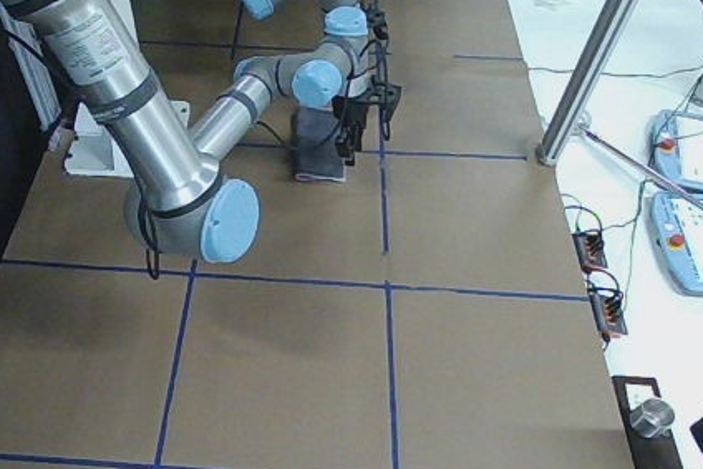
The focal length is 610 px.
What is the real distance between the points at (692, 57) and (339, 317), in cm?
153.8
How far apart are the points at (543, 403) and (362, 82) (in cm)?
68.0
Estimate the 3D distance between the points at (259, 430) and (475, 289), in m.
0.528
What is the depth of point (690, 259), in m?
1.371
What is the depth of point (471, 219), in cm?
134.8
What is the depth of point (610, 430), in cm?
106.4
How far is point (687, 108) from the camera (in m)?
1.709
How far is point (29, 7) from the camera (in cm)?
61.0
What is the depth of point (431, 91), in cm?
161.5
